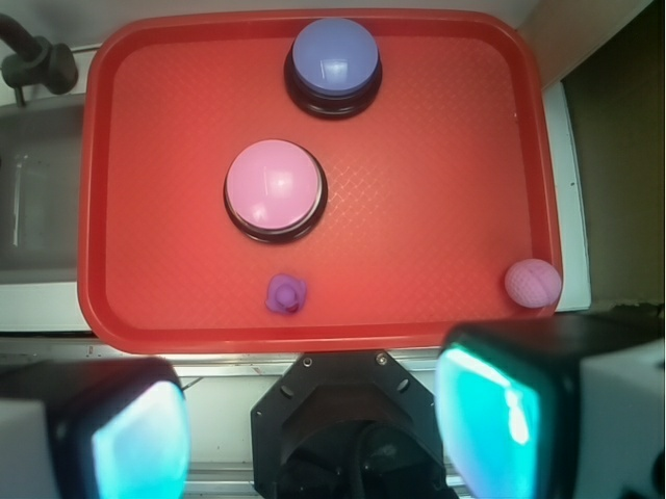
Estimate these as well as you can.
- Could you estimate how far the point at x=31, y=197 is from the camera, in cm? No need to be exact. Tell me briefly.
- About 31 centimetres.
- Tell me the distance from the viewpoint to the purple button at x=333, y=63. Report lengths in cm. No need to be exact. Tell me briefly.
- Somewhere near 29 centimetres.
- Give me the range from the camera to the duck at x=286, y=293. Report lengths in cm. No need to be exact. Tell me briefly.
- Its depth is about 27 centimetres.
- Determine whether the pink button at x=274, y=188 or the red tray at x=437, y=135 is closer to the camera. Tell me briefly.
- the pink button
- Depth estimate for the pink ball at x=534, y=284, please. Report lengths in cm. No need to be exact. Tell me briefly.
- 28 centimetres or so.
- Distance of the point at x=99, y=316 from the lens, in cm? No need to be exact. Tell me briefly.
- Estimated at 28 centimetres.
